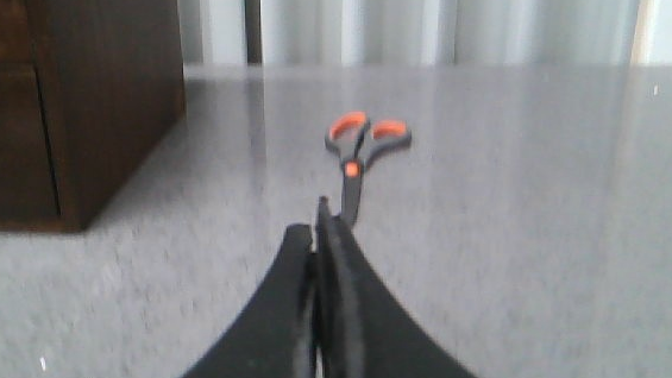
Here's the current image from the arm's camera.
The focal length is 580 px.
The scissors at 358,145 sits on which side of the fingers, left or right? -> Right.
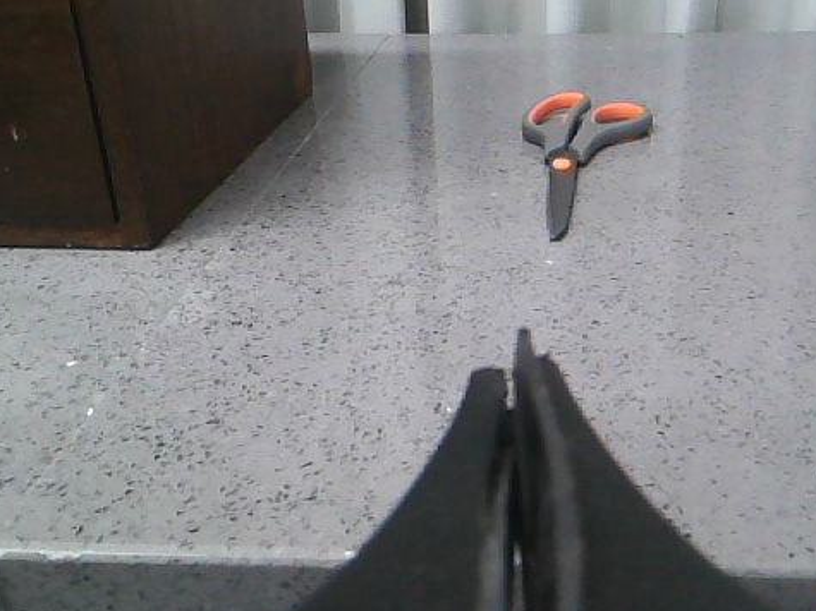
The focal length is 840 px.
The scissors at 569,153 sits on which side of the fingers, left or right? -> Right.
